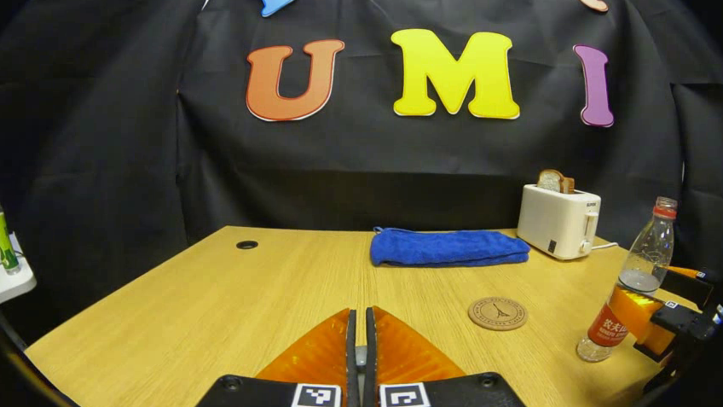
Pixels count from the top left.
Operator: Say whether pixel (513, 327) sits closer to the lens than pixel (287, 1) does.
Robot: yes
Operator: Say whether pixel (465, 288) sits closer to the lens than pixel (229, 20) does.
Robot: yes
Operator: If I drew a straight line from pixel (148, 133) to pixel (513, 327), how long would it be? [inches] Just the number.
Robot: 39.9
Operator: Checking: how far is pixel (148, 133) from my camera right now? [inches] Just the number.
Robot: 24.5
Operator: Tell me if pixel (177, 123) is beyond 17 inches from the camera.
Robot: yes
